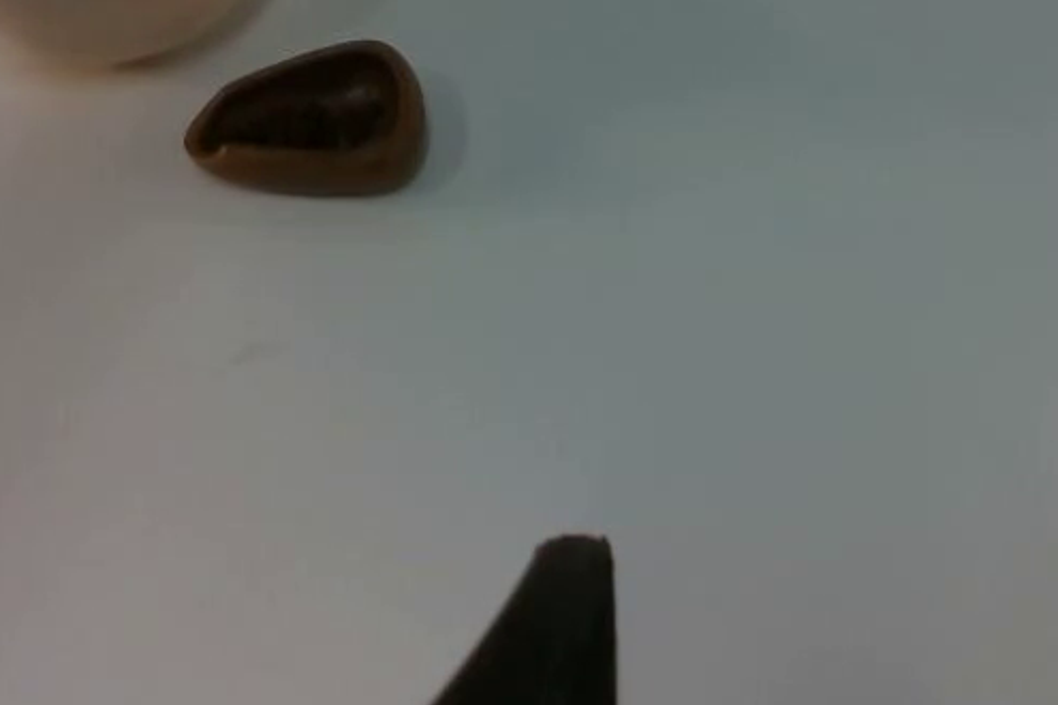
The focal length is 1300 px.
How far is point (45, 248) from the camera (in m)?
0.52
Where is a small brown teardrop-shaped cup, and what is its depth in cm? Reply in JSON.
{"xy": [325, 122], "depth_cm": 53.4}
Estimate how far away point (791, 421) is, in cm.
45.7
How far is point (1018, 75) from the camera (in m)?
0.57
